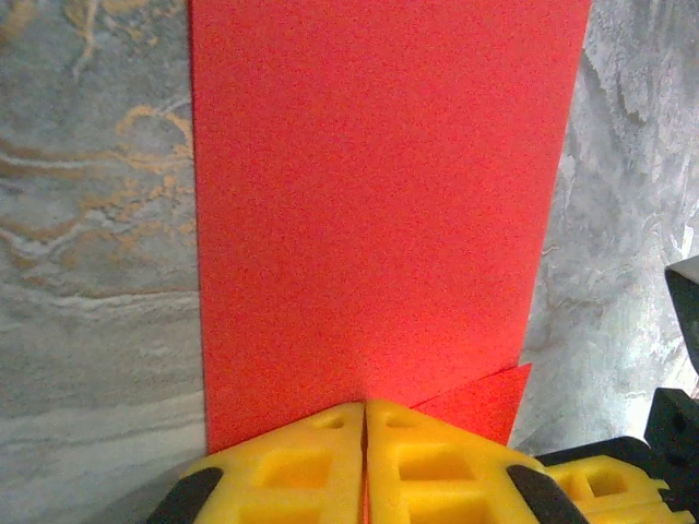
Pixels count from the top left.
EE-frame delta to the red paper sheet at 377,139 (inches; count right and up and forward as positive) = 0, 2, 0
